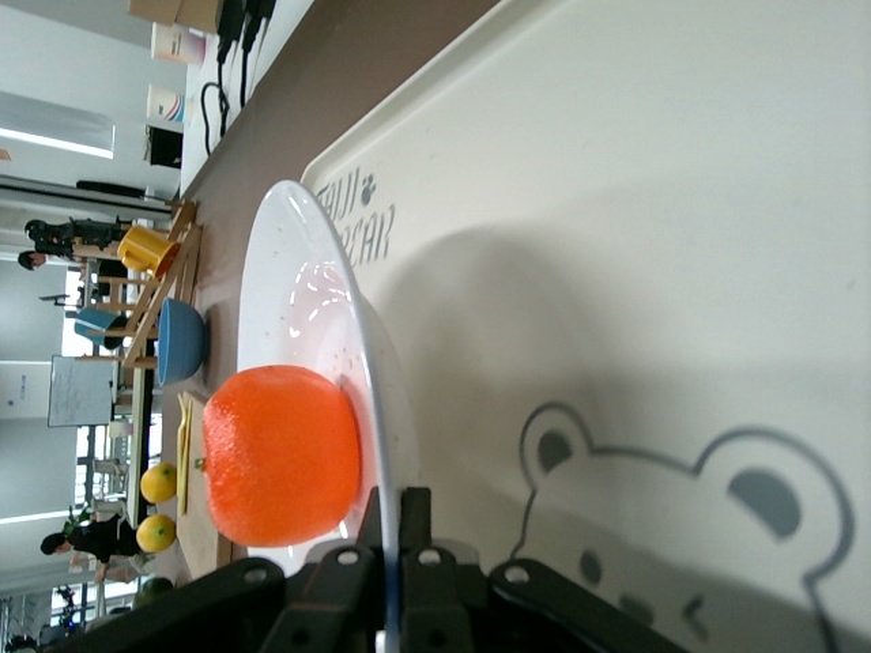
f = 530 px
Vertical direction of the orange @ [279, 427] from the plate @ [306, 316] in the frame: down
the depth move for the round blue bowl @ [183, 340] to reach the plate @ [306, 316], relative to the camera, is closer
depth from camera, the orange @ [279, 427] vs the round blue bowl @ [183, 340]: closer
